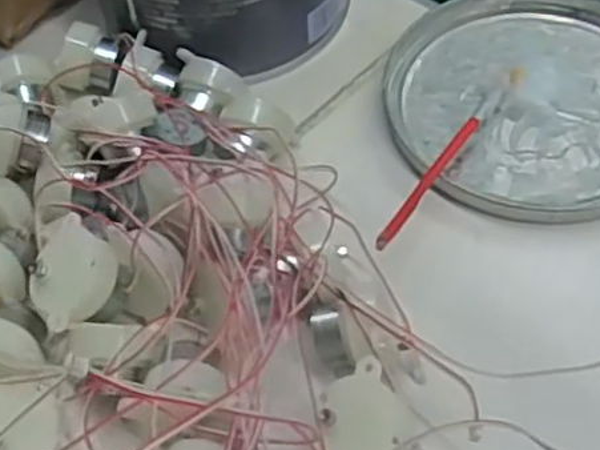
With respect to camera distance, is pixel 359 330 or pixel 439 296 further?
pixel 439 296

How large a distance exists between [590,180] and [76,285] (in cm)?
21.5

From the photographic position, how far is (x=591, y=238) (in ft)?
1.158

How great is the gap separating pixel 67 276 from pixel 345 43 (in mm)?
195

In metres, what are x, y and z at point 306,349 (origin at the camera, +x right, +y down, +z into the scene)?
(0.002, 0.045, 0.311)

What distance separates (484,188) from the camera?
14.37 inches

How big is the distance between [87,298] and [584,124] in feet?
0.743

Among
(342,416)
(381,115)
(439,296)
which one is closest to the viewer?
(342,416)

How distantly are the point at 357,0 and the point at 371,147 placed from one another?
0.100 metres

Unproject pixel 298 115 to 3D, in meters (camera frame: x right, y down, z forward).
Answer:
(-0.001, -0.051, 0.393)

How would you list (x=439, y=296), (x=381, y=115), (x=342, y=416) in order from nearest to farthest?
1. (x=342, y=416)
2. (x=439, y=296)
3. (x=381, y=115)

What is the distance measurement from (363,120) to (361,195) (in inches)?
1.72

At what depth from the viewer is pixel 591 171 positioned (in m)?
0.367

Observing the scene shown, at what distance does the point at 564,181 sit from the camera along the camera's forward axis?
0.365 m

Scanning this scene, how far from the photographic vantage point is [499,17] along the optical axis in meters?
0.423

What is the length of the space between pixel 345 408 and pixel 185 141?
0.445ft

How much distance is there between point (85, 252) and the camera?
0.977ft

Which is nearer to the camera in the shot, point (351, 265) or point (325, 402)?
point (325, 402)

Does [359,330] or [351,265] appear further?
[351,265]

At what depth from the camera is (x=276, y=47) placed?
40.1 centimetres

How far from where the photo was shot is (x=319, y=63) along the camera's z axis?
1.347 ft

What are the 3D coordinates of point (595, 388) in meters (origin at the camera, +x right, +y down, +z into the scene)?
(0.103, 0.057, 0.313)

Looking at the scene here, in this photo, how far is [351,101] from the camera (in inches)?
15.68
